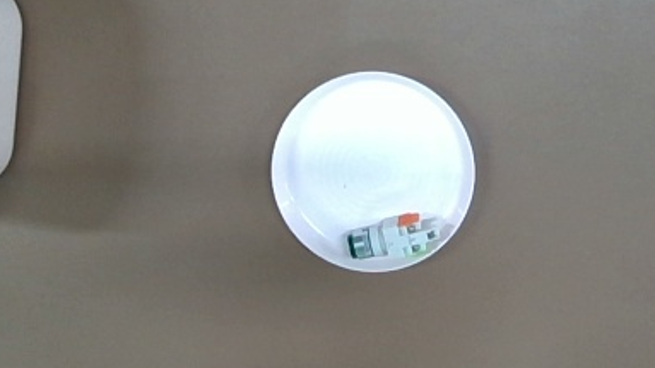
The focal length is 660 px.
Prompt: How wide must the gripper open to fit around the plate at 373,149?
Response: approx. 18.5 cm

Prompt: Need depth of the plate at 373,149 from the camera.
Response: approx. 61.1 cm

